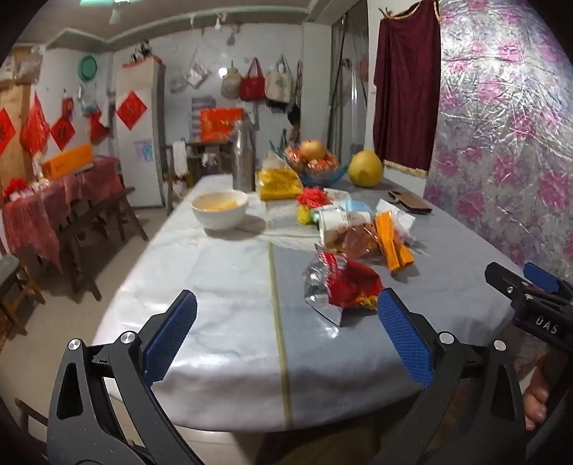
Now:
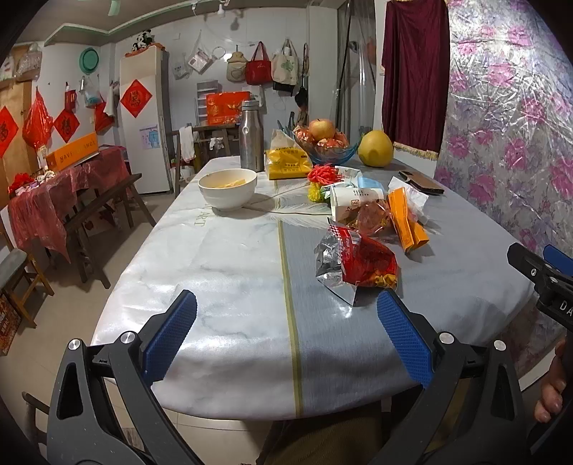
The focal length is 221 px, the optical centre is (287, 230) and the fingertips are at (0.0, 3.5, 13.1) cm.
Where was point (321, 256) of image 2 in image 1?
[308, 279]
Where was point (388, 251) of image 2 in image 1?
[373, 273]
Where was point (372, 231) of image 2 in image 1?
[359, 253]
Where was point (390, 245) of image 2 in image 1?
[376, 266]
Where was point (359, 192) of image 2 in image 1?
[347, 216]
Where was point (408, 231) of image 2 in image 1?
[393, 254]
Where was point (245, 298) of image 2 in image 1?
[237, 318]
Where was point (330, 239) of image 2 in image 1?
[317, 263]
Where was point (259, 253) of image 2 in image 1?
[249, 275]
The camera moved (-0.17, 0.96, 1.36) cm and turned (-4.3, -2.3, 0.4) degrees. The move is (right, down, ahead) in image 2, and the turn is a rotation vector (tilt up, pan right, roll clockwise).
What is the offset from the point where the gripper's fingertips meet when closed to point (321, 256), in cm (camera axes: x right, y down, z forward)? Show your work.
Same point in image 1: (308, 279)
Lens distortion: small
Corrected for the turn = (308, 279) rotated by (4.3, 2.3, -0.4) degrees = (317, 262)
Shift in y = 262 - 256 = 6 px, too small to triangulate
Depth ~ 24.9 cm
Right of the camera = (x - centre x) * depth / focal length = (321 - 287) * 24.9 / 221 = 3.8 cm
Down from the camera = (y - centre y) * depth / focal length = (256 - 230) * 24.9 / 221 = 2.9 cm
From the fingertips = (right, down, depth) - fingertips = (3.8, 2.9, 24.9) - (0.0, 3.5, 13.1) = (3.8, -0.6, 11.8) cm
If I closed now, would that point be between the fingertips? no
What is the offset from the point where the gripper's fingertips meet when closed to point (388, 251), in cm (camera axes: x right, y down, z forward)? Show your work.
Same point in image 1: (373, 273)
Lens distortion: small
Corrected for the turn = (373, 273) rotated by (4.3, 2.3, -0.4) degrees = (383, 256)
Shift in x = 383 - 388 = -5 px, too small to triangulate
Depth ~ 24.8 cm
Right of the camera ~ 12.2 cm
Down from the camera ~ 2.6 cm
From the fingertips = (right, down, depth) - fingertips = (12.2, 2.6, 24.8) - (0.0, 3.5, 13.1) = (12.2, -0.9, 11.7) cm
If I closed now, would that point be between the fingertips? no
